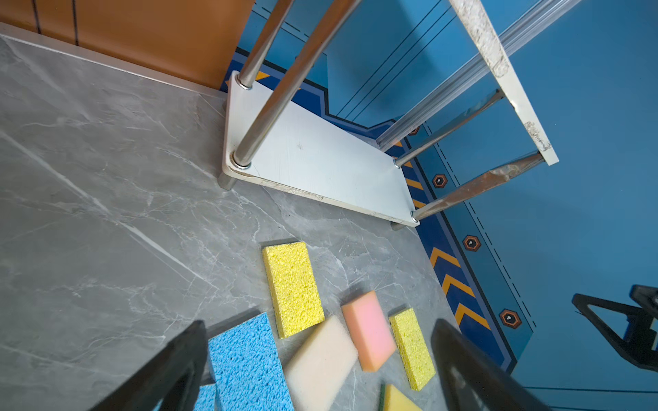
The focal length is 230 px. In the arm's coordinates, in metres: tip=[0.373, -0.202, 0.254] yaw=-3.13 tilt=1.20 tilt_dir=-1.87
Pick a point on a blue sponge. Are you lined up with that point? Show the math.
Blue sponge: pixel (250, 380)
Where the gripper would land, going straight down: (179, 364)
Gap right in the image ≈ 0.075 m
Gap up in the image ≈ -0.014 m
Image right, in the arm's axes = (cos(yaw), sin(yaw)) = (cos(-3.13), sin(-3.13)) = (-1.000, -0.012)
Image up, in the arm's axes = (-sin(yaw), cos(yaw)) = (0.012, -1.000)
Move = gap right × image right + gap up × image up = 0.075 × (-1.000, -0.012) + (-0.014) × (0.012, -1.000) = (-0.075, 0.013) m
Goal = tip + move = (0.373, -0.202) + (-0.075, 0.013) = (0.298, -0.189) m
Distance to move = √((-0.075)² + 0.013²) = 0.076 m
Lined up (within 0.02 m)? 0.076 ≥ 0.02, so no
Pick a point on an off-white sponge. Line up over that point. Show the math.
Off-white sponge: pixel (316, 371)
Where the gripper would land, going straight down: (179, 364)
Gap right in the image ≈ 0.163 m
Gap up in the image ≈ -0.006 m
Image right, in the arm's axes = (cos(yaw), sin(yaw)) = (cos(-3.13), sin(-3.13)) = (-1.000, -0.012)
Image up, in the arm's axes = (-sin(yaw), cos(yaw)) = (0.012, -1.000)
Move = gap right × image right + gap up × image up = 0.163 × (-1.000, -0.012) + (-0.006) × (0.012, -1.000) = (-0.163, 0.004) m
Goal = tip + move = (0.373, -0.202) + (-0.163, 0.004) = (0.210, -0.198) m
Distance to move = √((-0.163)² + 0.004²) = 0.163 m
Already lined up (within 0.02 m)? 0.163 ≥ 0.02, so no
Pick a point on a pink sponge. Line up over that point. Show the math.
Pink sponge: pixel (366, 323)
Where the gripper would land, going straight down: (179, 364)
Gap right in the image ≈ 0.267 m
Gap up in the image ≈ 0.058 m
Image right, in the arm's axes = (cos(yaw), sin(yaw)) = (cos(-3.13), sin(-3.13)) = (-1.000, -0.012)
Image up, in the arm's axes = (-sin(yaw), cos(yaw)) = (0.012, -1.000)
Move = gap right × image right + gap up × image up = 0.267 × (-1.000, -0.012) + 0.058 × (0.012, -1.000) = (-0.266, -0.061) m
Goal = tip + move = (0.373, -0.202) + (-0.266, -0.061) = (0.107, -0.263) m
Distance to move = √((-0.266)² + (-0.061)²) = 0.273 m
Already lined up (within 0.02 m)? 0.273 ≥ 0.02, so no
